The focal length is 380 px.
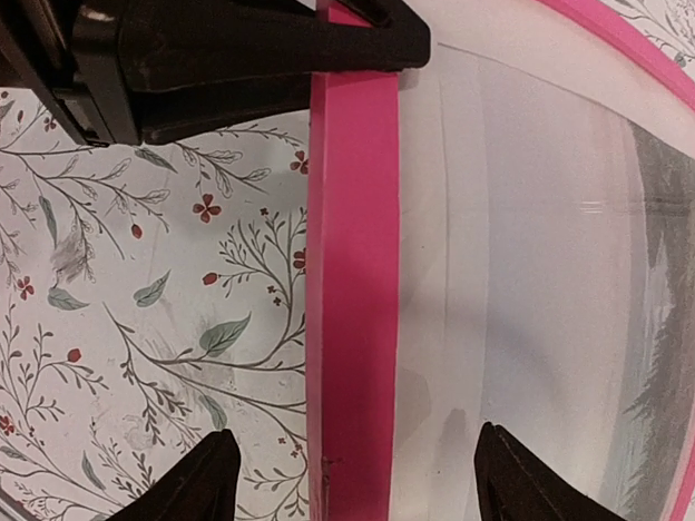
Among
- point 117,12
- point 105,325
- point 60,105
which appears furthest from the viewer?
point 105,325

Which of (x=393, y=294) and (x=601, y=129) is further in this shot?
(x=601, y=129)

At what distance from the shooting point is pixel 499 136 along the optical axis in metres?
0.135

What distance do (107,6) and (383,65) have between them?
2.66 inches

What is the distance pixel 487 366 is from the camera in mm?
138

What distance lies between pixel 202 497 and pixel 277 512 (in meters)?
0.142

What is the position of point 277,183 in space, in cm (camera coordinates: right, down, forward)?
(-3.5, -3.9, 18.8)

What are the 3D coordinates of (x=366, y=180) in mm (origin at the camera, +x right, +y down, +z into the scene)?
(5, -20, 93)

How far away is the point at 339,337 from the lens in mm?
90

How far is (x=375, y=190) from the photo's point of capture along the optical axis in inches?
3.69

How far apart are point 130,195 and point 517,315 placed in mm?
198

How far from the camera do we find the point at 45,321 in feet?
0.574

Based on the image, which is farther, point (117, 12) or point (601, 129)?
point (601, 129)

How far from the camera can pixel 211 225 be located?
0.607 ft

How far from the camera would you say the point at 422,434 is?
0.430 ft

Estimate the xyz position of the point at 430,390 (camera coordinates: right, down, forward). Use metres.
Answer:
(0.030, 0.047, 0.131)

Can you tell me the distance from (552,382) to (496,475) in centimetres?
9.1

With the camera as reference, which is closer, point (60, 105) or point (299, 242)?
point (60, 105)

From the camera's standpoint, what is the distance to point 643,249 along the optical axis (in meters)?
0.183

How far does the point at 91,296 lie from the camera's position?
17.8cm

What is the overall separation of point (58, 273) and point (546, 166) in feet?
0.852

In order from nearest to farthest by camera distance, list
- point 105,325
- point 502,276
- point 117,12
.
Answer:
point 117,12
point 502,276
point 105,325

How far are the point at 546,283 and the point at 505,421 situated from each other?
0.210ft
